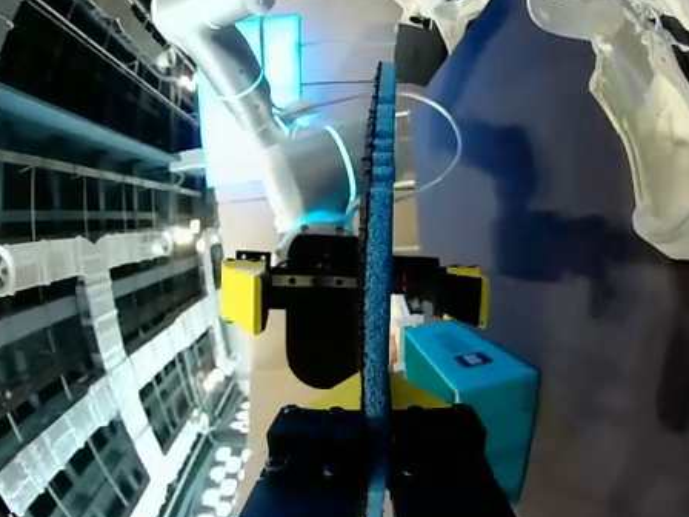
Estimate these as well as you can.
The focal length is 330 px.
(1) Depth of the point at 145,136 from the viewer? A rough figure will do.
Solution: About 485 cm.
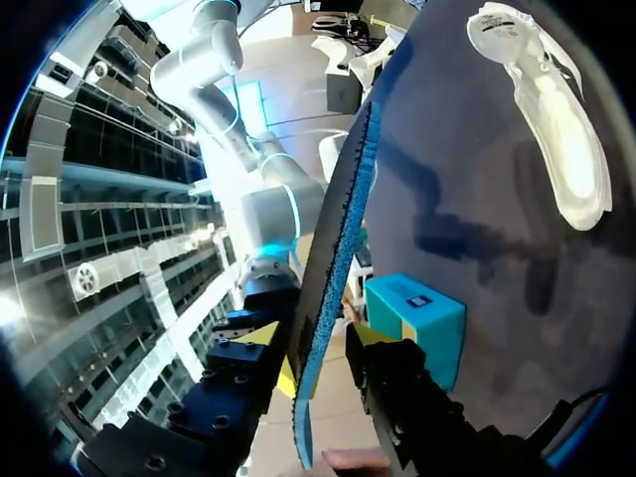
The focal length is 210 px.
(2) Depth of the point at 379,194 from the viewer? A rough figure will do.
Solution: About 76 cm.
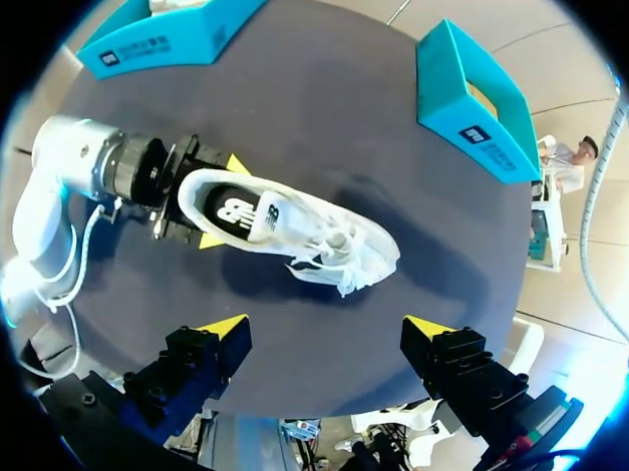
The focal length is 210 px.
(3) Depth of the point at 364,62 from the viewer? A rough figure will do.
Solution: About 31 cm.
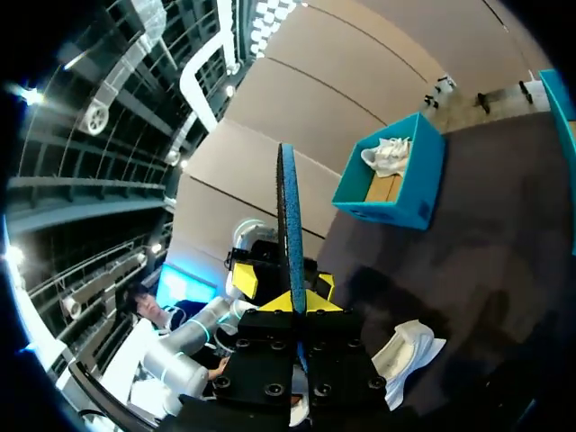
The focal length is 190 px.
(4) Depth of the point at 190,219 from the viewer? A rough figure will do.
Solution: About 161 cm.
